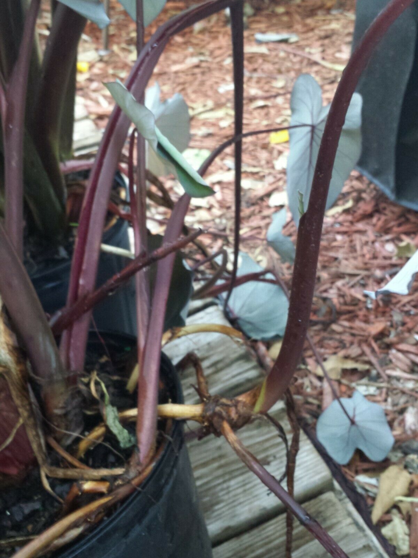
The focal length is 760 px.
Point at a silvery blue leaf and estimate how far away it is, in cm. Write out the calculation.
Location: (312, 140)
Edges: (297, 223), (314, 78)
Apparent size = √((314 - 297)² + (223 - 78)²) = 146 px
Physical size ≈ 19.5 cm
Depth = focal length × physical size / apparent size = 760 × 19.5 / 146 = 101.5 cm
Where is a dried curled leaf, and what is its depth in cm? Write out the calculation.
Location: (390, 490)
Edges: (373, 521), (402, 467)
Apparent size = √((402 - 373)² + (521 - 467)²) = 61 px
Physical size ≈ 9.5 cm
Depth = focal length × physical size / apparent size = 760 × 9.5 / 61 = 118.4 cm
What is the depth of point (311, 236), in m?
0.776
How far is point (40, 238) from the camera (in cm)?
123.9
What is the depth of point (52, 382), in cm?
90.0
